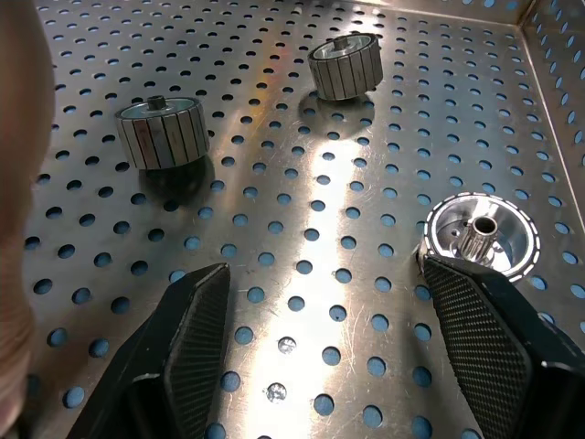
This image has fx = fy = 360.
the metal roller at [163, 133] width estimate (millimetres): 34
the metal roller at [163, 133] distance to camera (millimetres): 142
